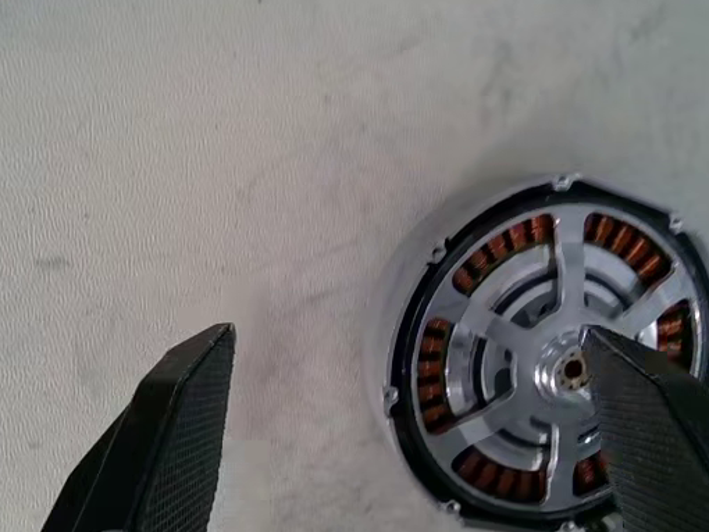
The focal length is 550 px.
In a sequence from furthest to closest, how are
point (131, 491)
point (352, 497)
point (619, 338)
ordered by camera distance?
point (352, 497) > point (619, 338) > point (131, 491)

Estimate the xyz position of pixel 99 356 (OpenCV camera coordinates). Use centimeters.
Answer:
(-6.2, 2.2, 13.2)

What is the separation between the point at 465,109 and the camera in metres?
0.149

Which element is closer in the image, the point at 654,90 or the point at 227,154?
the point at 227,154

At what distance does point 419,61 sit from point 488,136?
0.028 m

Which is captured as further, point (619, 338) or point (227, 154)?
point (227, 154)

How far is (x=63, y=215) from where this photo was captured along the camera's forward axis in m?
0.127

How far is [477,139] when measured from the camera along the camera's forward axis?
0.151 m

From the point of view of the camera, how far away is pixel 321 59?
13.9 centimetres

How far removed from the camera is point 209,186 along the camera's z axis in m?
0.135

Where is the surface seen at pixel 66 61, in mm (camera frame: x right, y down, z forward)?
(-66, -47, 124)

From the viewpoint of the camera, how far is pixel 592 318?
0.129 m

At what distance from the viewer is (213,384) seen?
0.092 m

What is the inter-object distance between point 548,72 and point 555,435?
0.098m

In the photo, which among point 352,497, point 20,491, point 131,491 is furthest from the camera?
point 352,497

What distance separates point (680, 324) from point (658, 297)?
1.0cm

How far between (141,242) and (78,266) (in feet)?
0.050

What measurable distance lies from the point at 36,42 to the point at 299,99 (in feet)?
0.200

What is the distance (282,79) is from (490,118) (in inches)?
2.25

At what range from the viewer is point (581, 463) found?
0.136 m

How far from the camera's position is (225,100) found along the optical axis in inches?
5.27

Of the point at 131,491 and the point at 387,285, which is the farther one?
the point at 387,285

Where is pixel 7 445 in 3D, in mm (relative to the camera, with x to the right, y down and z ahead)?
(-82, 43, 129)
